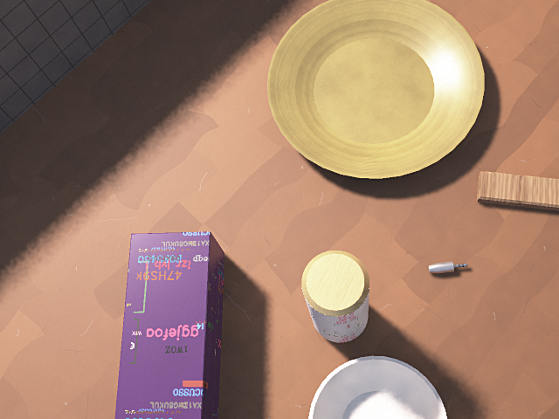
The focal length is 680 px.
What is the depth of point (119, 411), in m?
0.574
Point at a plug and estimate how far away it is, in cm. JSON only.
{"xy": [445, 267], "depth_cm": 64.6}
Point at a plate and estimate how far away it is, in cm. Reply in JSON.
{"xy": [376, 85], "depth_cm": 72.8}
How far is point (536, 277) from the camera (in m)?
0.643
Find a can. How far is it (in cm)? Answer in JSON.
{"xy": [337, 295], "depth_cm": 52.3}
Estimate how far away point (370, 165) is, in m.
0.683
